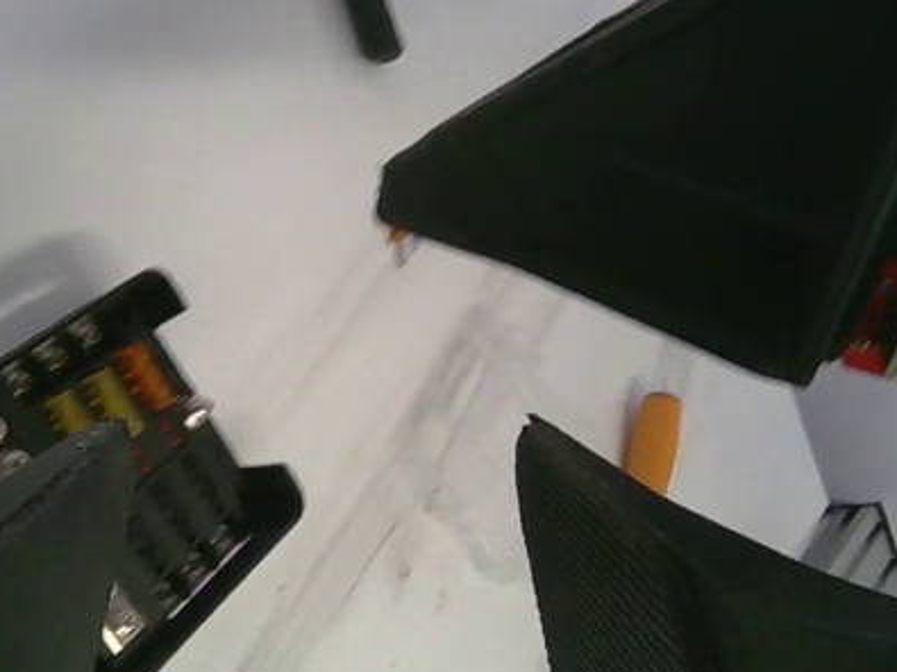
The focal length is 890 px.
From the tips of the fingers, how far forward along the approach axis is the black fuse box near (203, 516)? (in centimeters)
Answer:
~3.6cm
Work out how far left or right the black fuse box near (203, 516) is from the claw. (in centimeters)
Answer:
left: 2.7cm
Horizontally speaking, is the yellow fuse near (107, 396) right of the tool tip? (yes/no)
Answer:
no
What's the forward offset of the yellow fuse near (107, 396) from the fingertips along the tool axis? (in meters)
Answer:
~0.051m
